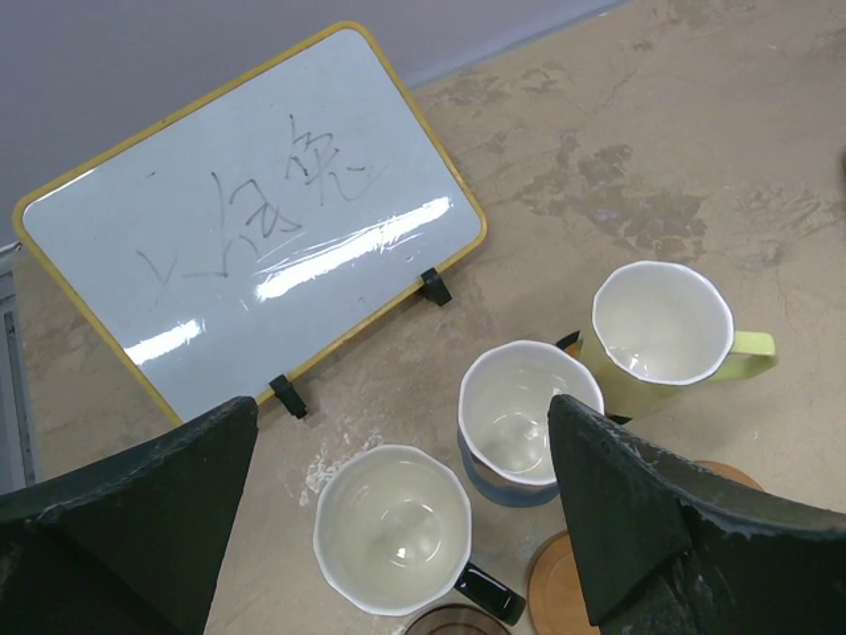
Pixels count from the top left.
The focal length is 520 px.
Work out how far left or right the yellow-green cup is from the claw. Measure in inches. Number only. Count right as positive.
6.6
What is the remaining forward travel for the fingers to reach the yellow-green cup (inches)? Number only.
5.7
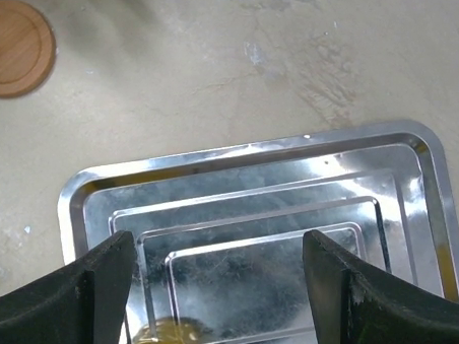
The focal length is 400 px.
What is the remaining forward travel for the fingers to reach the metal tray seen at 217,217 (inches)? Number only.
5.1
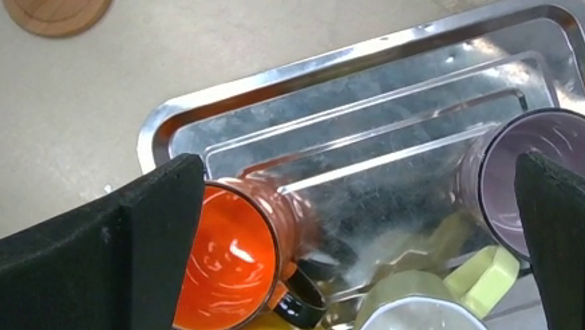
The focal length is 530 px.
What is the remaining forward travel for the fingers to reach the tray seen at 363,126 (inches)? Number only.
6.0
